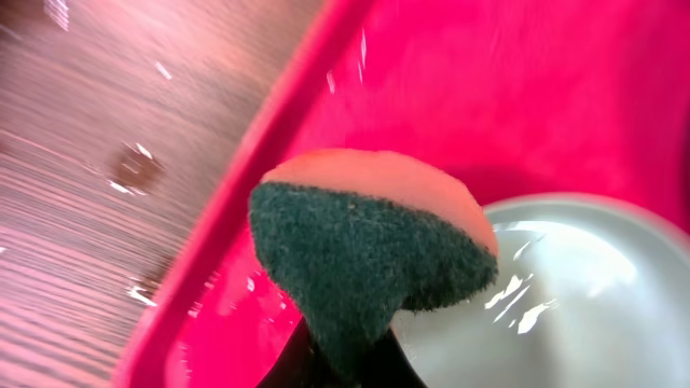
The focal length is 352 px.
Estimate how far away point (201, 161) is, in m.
0.141
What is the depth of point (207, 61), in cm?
13.7
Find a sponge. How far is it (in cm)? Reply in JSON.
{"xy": [366, 248], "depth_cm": 7.0}
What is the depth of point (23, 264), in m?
0.139
